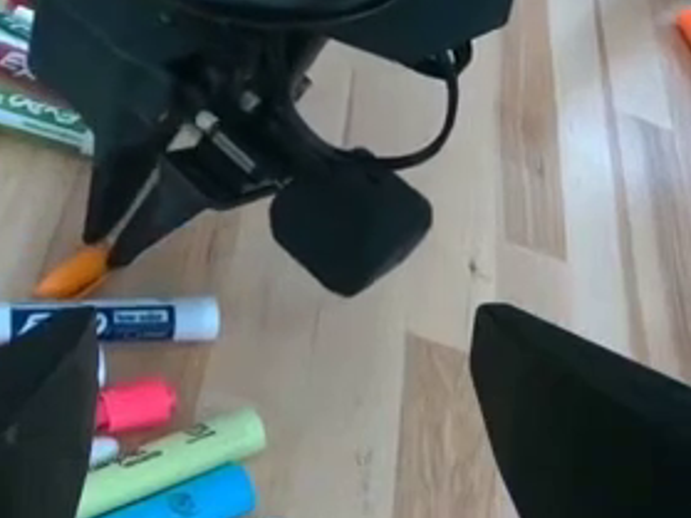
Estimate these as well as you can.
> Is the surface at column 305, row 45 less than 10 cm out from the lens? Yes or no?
no
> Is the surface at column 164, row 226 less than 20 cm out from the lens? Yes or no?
no
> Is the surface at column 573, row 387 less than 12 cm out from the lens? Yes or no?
yes
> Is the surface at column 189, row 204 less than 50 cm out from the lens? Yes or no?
yes
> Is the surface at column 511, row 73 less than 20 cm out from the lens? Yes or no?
no
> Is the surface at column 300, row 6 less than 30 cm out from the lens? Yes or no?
yes
